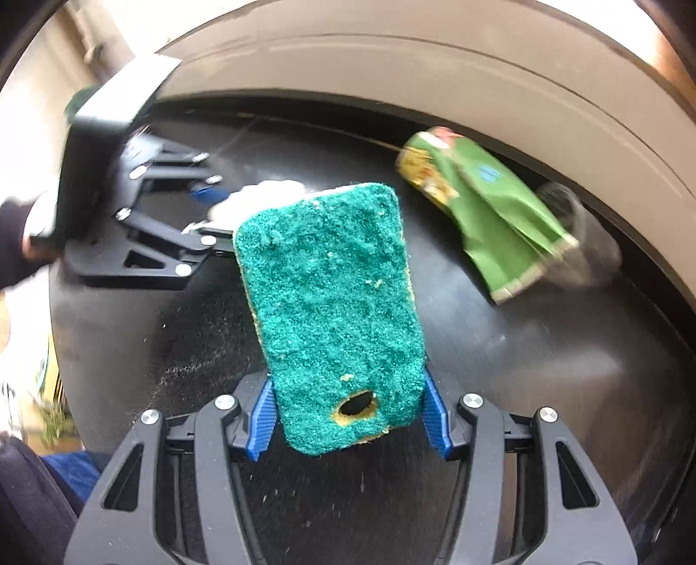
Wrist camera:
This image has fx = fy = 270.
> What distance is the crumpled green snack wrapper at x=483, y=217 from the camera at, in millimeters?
152 millimeters
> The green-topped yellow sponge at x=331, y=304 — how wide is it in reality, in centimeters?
5.8 centimeters
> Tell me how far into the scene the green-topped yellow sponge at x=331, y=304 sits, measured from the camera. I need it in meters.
0.093 meters
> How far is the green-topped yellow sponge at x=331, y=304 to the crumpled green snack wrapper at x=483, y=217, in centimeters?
12.0 centimeters
